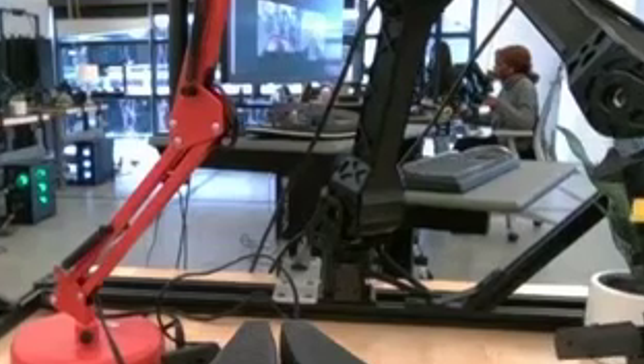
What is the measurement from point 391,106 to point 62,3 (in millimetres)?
5058

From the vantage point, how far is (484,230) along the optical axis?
1.170 meters

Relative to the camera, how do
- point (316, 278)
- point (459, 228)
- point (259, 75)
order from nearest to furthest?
1. point (316, 278)
2. point (459, 228)
3. point (259, 75)

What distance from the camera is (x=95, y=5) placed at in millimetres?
5092

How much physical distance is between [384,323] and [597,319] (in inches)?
7.98

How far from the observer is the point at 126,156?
5089 mm

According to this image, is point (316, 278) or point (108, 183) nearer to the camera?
point (316, 278)

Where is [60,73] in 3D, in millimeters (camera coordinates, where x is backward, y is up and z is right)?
(-4848, 825, -1964)

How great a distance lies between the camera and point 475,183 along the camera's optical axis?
49.80 inches

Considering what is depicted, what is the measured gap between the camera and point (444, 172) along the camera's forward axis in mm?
1269

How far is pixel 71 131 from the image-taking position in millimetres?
4921

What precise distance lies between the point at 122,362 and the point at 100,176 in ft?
15.439

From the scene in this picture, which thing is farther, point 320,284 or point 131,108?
point 131,108

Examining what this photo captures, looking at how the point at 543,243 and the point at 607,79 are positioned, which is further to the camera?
the point at 543,243

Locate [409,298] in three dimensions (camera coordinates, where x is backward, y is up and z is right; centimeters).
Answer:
(-77.8, -13.3, 9.6)

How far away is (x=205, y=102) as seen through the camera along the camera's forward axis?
48.8 centimetres

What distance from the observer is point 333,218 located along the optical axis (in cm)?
74.8

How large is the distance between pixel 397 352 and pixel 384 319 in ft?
0.269

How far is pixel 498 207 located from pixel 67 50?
173.84 inches

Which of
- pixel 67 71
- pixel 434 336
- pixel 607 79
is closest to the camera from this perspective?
pixel 607 79

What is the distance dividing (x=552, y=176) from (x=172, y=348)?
97.0cm

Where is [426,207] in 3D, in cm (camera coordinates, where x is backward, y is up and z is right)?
(-119.0, -4.6, 17.3)

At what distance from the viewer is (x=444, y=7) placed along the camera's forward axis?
67.5cm
